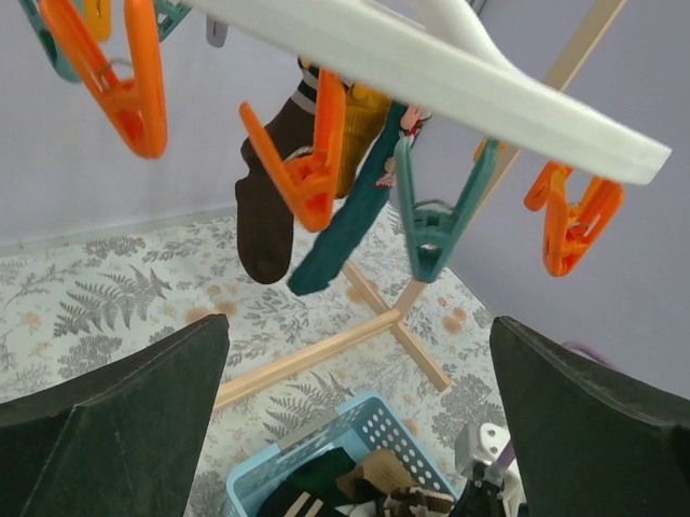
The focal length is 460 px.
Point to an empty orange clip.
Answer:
[301, 178]

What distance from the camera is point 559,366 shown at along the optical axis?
97 millimetres

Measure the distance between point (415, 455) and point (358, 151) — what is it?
35.1 cm

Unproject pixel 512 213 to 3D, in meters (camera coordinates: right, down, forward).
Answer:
(0.319, -0.085, 0.868)

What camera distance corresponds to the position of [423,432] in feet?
2.117

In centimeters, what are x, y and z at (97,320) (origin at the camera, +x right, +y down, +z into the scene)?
(-31.2, 7.8, 59.7)

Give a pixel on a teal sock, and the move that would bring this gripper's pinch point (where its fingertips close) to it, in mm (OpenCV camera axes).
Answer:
(344, 231), offset (-5, -51, 366)

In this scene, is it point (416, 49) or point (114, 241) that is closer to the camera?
point (416, 49)

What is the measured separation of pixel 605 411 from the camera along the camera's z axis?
0.251 feet

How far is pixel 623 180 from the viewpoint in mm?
156

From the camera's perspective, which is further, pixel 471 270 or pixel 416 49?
pixel 471 270

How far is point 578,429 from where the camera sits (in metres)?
0.087

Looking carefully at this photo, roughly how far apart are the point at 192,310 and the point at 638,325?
0.710 m

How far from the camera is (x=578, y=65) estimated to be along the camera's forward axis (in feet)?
1.528

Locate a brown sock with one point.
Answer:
(264, 215)

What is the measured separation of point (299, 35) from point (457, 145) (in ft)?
2.832

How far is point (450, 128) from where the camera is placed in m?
0.934

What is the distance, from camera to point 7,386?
20.01 inches

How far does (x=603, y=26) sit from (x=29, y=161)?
65.7 centimetres
